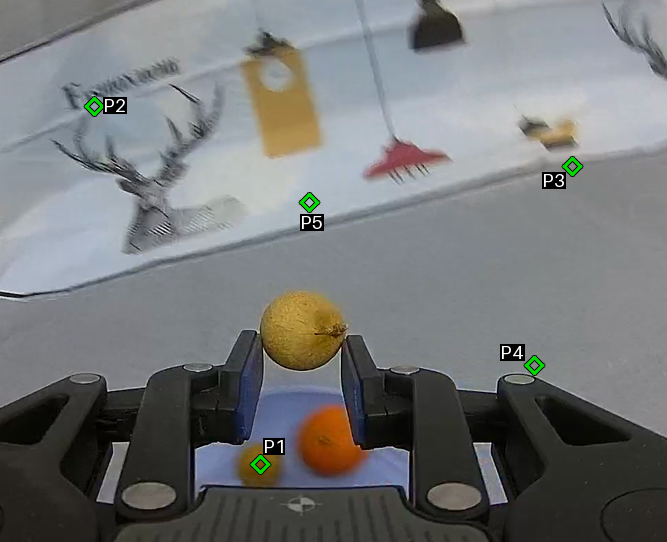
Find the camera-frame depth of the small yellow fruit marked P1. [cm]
26.7
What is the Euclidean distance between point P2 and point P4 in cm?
47.8
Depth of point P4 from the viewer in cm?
29.5
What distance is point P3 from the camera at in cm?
41.3
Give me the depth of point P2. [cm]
48.6
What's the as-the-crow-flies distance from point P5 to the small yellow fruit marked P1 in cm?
25.6
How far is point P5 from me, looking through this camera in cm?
46.0
